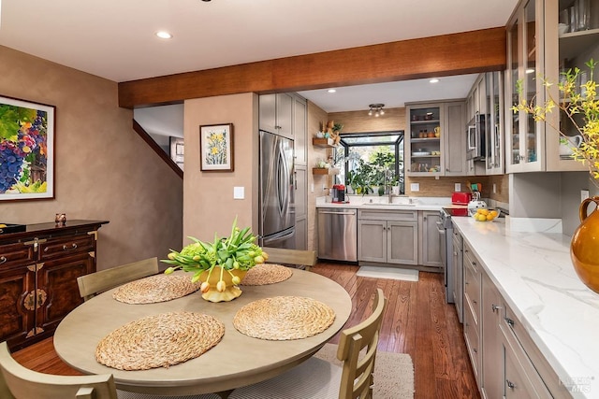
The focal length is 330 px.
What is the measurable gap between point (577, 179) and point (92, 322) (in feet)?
9.26

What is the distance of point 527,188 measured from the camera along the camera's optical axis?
250 centimetres

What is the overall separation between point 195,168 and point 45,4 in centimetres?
178

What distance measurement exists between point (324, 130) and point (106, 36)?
3.48 meters

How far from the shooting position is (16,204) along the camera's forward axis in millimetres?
2859

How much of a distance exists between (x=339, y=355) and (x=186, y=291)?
945 mm

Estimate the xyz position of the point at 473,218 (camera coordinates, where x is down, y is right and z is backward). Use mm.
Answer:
(186, 1723, -3309)

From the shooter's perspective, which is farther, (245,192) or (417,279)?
(417,279)

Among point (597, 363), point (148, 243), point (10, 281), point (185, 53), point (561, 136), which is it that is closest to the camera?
point (597, 363)

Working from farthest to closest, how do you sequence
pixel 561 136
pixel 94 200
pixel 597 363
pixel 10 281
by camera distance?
pixel 94 200
pixel 10 281
pixel 561 136
pixel 597 363

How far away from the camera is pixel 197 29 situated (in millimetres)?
2516

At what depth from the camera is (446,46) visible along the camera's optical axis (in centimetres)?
266

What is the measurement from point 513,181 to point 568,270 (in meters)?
1.30

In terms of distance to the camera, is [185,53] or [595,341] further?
[185,53]

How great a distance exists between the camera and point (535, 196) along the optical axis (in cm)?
247

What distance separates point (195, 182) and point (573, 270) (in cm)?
318

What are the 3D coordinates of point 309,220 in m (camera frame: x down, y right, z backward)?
(0.32, 0.15, -4.96)

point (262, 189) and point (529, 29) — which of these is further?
point (262, 189)

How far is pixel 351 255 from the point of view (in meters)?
5.09

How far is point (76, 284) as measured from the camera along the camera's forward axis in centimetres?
295

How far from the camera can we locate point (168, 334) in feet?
3.74

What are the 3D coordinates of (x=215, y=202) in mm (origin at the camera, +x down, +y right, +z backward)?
(29, -877, -3490)

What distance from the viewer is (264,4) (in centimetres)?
218
